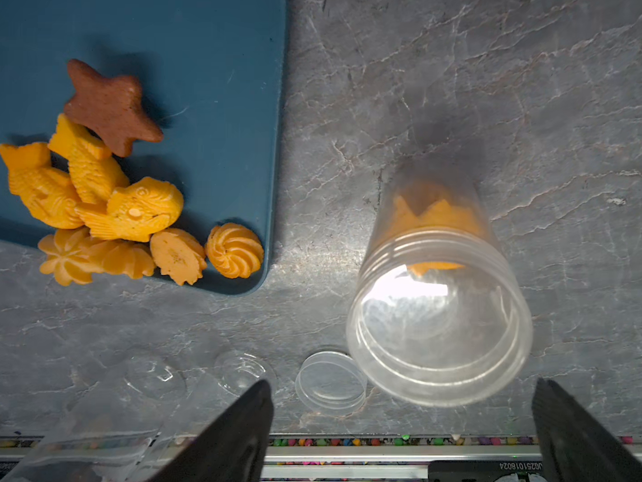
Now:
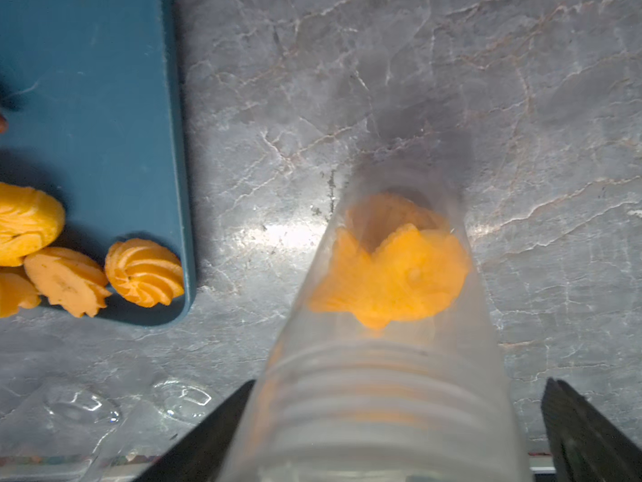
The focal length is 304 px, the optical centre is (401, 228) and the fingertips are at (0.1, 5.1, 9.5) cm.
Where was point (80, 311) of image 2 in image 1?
[183, 280]
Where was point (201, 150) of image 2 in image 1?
[288, 154]
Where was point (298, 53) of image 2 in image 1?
[363, 86]
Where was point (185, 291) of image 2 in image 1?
[265, 263]
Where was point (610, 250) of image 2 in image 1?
[596, 232]
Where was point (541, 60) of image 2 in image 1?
[531, 88]
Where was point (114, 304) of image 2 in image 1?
[207, 276]
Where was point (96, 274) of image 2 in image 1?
[200, 249]
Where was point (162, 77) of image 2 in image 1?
[276, 102]
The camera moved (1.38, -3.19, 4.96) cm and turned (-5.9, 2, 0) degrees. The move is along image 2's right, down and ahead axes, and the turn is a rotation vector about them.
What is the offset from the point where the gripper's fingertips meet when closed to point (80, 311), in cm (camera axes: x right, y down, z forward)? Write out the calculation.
In image 1: (183, 280)
Lens distortion: small
With the camera's turn undone = (183, 280) rotated by (5.9, -2, 0) degrees = (169, 249)
Parallax in x = 169 - 80 = 89 px
Pixels from centre = 169 - 401 = -232 px
Depth = (focal length * move right - pixels from centre * move ahead) / parallax = (304 * 1.38 - (-232) * 4.96) / 89 = (419.52 - (-1150.72)) / 89 = 1570.24 / 89 = 17.6 cm
Right of the camera ≈ -18.7 cm
Down from the camera ≈ 4.6 cm
From the fingertips = (right, down, depth) - fingertips = (-18.7, 4.6, 17.6) - (0.1, 5.1, 9.5) = (-18.8, -0.5, 8.1) cm
Is that point where the fingertips would close? no
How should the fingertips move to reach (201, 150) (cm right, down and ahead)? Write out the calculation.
In image 1: (288, 154)
Lens distortion: small
With the camera's turn undone = (288, 154) rotated by (5.9, -2, 0) degrees = (272, 119)
Parallax in x = 272 - 201 = 71 px
Pixels from centre = 272 - 401 = -129 px
Depth = (focal length * move right - pixels from centre * move ahead) / parallax = (304 * 1.38 - (-129) * 4.96) / 71 = (419.52 - (-639.84)) / 71 = 1059.36 / 71 = 14.9 cm
Right of the camera ≈ -9.8 cm
Down from the camera ≈ -3.6 cm
From the fingertips = (right, down, depth) - fingertips = (-9.8, -3.6, 14.9) - (0.1, 5.1, 9.5) = (-9.9, -8.7, 5.4) cm
Is that point where the fingertips would close? no
